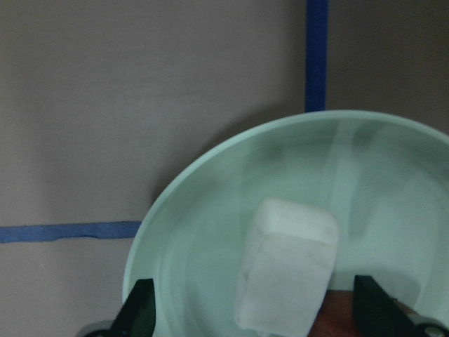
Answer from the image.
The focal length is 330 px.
The lateral move that lines the hand up with the plate located at <373, 168> is 6.3 centimetres right.
Along the tool axis, the plate located at <373, 168> sits beyond the tool tip by 1.3 centimetres.
